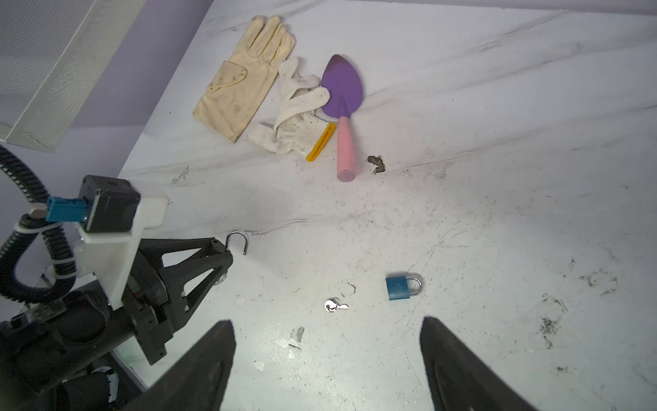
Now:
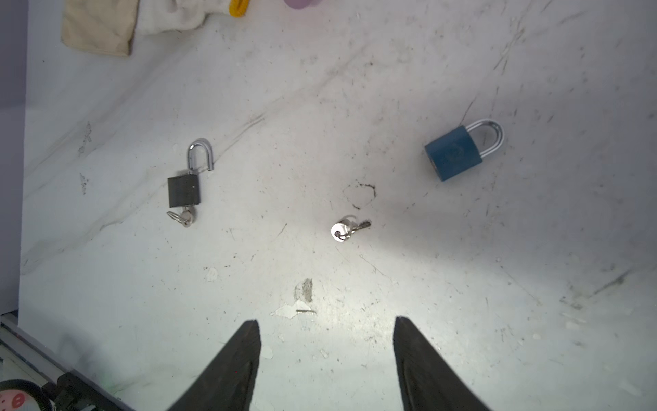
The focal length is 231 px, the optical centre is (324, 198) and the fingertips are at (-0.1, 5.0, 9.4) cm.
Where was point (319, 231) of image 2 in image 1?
[317, 300]
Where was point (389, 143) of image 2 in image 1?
[369, 267]
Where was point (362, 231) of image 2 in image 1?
[342, 310]
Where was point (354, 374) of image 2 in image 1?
[312, 397]
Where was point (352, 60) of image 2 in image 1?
[362, 214]
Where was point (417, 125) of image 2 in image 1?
[385, 264]
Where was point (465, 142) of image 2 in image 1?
[404, 285]
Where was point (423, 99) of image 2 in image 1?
[392, 252]
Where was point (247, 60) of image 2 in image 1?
[306, 185]
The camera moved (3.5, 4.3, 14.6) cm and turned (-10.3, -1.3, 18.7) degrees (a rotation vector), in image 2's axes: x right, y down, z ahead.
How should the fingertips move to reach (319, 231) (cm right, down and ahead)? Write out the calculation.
Same point in image 1: (317, 300)
Lens distortion: small, but non-square pixels can throw off triangulation
Depth ≈ 18.5 cm
Right of the camera ≈ -0.4 cm
Down from the camera ≈ 2.4 cm
Offset = (right, down, depth) − fingertips = (-0.4, 2.4, 18.5) − (-0.1, 5.0, 9.4) = (-0.3, -2.6, 9.1) cm
Between the fingers? no
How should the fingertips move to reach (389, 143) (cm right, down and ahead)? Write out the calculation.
Same point in image 1: (369, 267)
Lens distortion: small, but non-square pixels can throw off triangulation
Depth ≈ 16.6 cm
Right of the camera ≈ 4.7 cm
Down from the camera ≈ -3.7 cm
Offset = (right, down, depth) − fingertips = (4.7, -3.7, 16.6) − (-0.1, 5.0, 9.4) = (4.8, -8.7, 7.2) cm
Between the fingers? no
